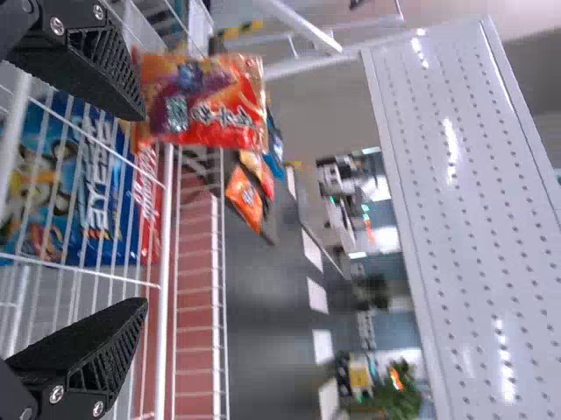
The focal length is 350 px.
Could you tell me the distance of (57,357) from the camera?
104 millimetres

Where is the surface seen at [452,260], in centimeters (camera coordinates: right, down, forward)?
(20.2, 6.3, 41.2)

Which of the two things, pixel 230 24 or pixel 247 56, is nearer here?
pixel 247 56

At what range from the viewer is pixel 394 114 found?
49.4 centimetres

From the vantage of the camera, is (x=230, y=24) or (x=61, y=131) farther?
(x=230, y=24)

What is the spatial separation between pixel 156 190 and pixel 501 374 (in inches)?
20.49

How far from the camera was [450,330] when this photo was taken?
1.276 feet

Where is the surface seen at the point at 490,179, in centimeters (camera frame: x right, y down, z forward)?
(25.9, -3.6, 43.2)

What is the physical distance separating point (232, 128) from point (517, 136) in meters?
0.388

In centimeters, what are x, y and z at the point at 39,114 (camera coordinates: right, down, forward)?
(-35.1, -13.5, 49.0)

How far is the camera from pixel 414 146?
470 millimetres

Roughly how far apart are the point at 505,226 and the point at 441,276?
9.9cm

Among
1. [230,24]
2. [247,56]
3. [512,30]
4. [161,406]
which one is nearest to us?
[161,406]

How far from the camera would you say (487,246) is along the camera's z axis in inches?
16.08

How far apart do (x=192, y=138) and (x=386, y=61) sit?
1.045ft

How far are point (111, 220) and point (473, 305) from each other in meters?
0.480

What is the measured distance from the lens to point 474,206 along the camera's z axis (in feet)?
1.399

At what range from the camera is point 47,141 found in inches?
18.90

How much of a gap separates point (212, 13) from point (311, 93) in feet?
3.455

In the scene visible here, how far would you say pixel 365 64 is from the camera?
21.11 inches

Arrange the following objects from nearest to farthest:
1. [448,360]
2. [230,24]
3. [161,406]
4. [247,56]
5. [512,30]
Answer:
[448,360] < [161,406] < [247,56] < [512,30] < [230,24]

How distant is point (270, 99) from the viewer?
79.21 inches
